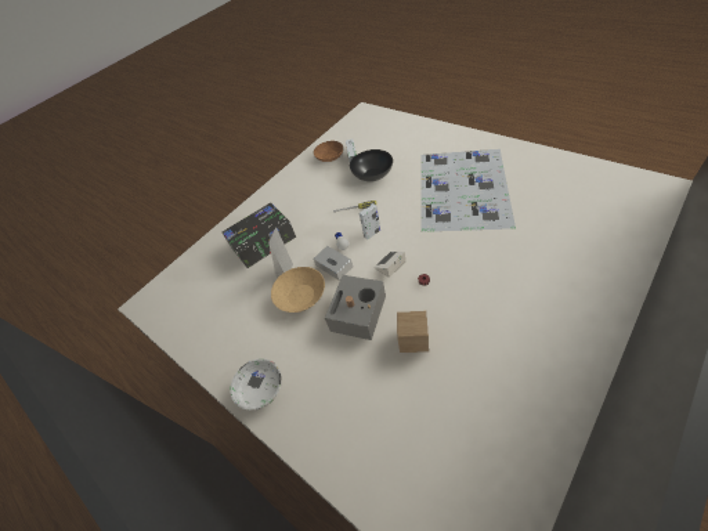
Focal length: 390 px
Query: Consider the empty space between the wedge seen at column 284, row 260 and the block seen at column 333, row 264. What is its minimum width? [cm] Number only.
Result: 6
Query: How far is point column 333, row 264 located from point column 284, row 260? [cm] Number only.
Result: 11
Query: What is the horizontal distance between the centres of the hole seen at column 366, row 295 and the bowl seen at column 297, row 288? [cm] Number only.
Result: 16
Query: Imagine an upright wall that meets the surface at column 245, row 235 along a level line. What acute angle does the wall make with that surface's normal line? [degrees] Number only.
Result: 0
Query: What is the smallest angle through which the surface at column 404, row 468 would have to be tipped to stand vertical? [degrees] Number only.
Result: 90
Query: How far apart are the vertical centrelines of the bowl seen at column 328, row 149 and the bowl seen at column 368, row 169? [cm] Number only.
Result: 17
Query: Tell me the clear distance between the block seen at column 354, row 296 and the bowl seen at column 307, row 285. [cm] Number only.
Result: 3
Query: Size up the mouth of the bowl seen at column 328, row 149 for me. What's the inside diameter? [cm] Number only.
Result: 9
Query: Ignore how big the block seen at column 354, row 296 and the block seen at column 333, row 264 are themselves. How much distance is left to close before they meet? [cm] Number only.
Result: 3
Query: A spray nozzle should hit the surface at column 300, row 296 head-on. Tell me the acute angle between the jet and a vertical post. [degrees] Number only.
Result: 1
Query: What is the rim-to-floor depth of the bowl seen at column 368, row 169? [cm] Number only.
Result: 4
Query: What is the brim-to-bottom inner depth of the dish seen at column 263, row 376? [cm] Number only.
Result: 2
